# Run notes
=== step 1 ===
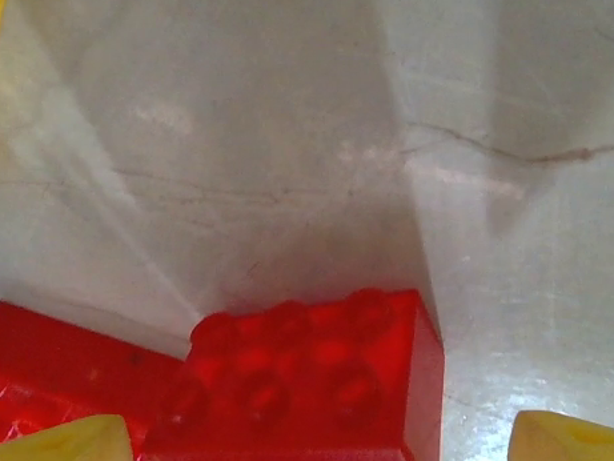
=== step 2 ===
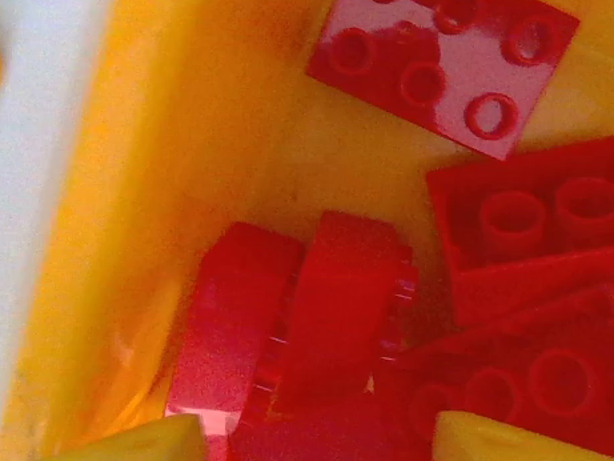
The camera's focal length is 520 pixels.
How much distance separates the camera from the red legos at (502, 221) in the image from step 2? 113 mm
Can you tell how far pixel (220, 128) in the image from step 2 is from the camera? 89 mm
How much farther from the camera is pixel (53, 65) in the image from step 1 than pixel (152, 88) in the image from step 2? 21 mm
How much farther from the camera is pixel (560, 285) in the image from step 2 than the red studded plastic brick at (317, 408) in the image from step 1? 25 mm
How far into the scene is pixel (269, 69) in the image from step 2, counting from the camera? 103 mm
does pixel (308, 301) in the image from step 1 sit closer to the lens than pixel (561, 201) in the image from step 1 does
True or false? false
